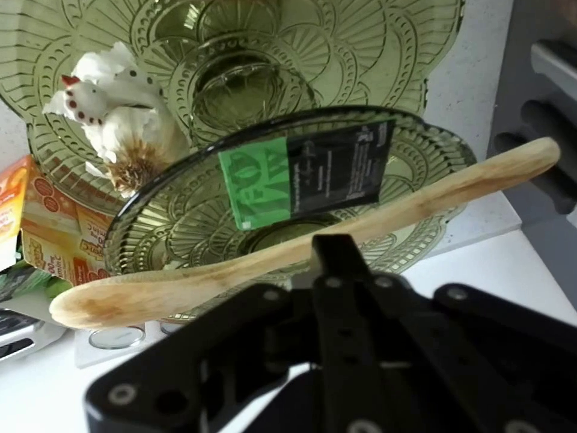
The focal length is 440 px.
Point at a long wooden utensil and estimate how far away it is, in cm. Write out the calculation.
Location: (277, 257)
Endpoints: (58, 322), (555, 163)
Size in the image = sqrt((555 - 58)^2 + (322 - 163)^2) = 522 px
Actual size ≈ 29.1 cm
Depth = focal length * actual size / size in the image = 440 * 29.1 / 522 = 24.5 cm
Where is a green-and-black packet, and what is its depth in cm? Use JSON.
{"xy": [306, 175], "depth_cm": 20.2}
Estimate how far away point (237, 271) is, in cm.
24.5
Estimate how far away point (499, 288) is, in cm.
55.8
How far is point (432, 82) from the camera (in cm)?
48.9
